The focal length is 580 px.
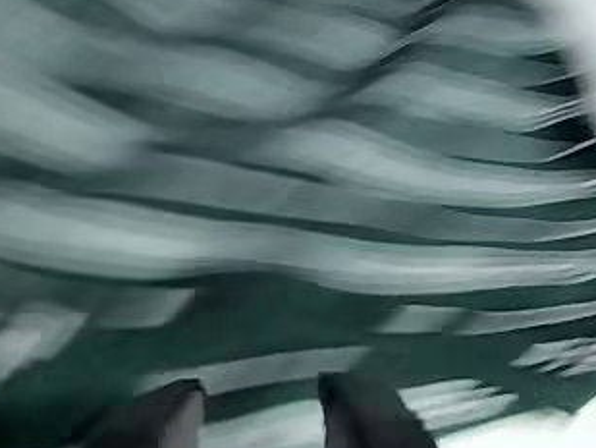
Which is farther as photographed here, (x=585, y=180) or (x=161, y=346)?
(x=585, y=180)

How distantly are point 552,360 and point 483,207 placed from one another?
0.067 metres

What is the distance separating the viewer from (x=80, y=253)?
0.503ft

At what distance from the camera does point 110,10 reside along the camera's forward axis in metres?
0.212

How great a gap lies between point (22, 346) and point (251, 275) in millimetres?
66

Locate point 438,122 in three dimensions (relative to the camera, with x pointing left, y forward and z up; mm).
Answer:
(-60, 262, 42)

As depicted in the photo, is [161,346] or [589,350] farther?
[589,350]

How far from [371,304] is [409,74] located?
123 millimetres

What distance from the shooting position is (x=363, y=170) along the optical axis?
223 mm

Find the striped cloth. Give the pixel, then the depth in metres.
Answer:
(155,188), 0.175 metres

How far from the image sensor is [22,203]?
15.3cm

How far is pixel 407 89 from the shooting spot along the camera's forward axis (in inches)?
10.41

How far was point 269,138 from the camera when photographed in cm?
20.9

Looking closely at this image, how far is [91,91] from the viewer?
0.184 metres

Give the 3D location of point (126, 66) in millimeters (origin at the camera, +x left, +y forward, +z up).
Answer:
(56, 201, 50)

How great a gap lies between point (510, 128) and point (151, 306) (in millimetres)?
200

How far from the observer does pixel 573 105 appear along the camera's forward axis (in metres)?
0.320
